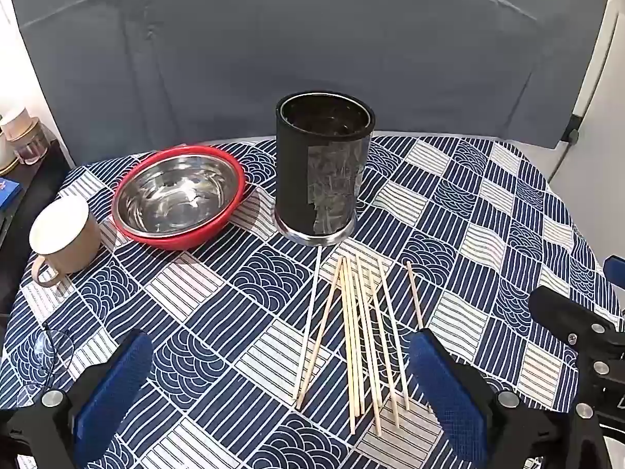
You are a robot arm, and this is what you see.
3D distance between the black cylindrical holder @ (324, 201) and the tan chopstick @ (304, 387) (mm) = 202
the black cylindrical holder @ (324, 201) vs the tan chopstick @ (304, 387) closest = tan chopstick
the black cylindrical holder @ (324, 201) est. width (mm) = 96
